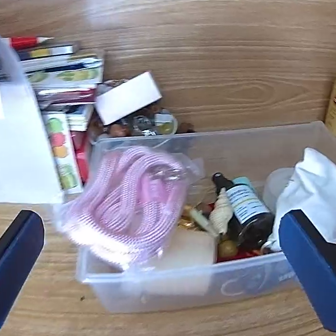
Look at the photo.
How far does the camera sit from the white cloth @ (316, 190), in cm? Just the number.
21.3
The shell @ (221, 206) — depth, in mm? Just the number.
242
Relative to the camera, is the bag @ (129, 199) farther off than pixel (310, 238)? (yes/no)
Yes.
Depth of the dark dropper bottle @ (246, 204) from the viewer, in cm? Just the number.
24.3
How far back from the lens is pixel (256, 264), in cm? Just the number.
18.2
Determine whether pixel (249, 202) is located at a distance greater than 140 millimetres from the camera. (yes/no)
Yes.
